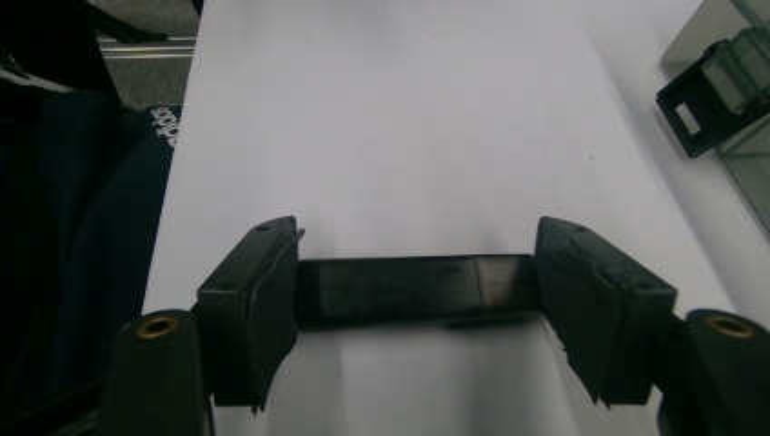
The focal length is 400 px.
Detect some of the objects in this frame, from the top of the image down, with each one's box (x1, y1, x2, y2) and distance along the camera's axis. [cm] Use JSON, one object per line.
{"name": "clear plastic box", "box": [661, 0, 770, 231], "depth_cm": 12.2}
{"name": "black plastic latch", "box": [656, 40, 770, 158], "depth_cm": 12.2}

